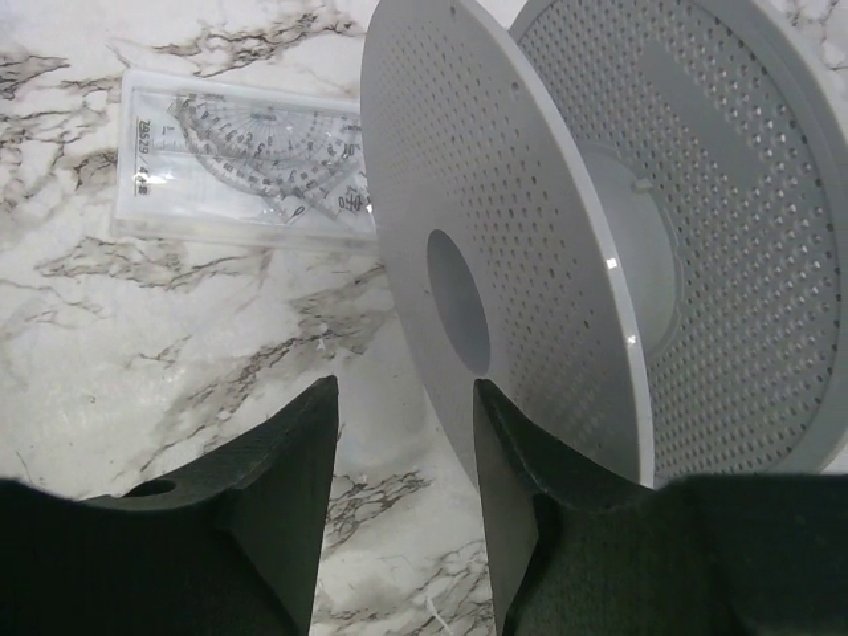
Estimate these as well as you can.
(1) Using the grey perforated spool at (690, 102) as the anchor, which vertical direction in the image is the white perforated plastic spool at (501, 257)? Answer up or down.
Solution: down
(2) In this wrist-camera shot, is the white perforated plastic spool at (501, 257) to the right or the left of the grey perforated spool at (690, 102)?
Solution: left
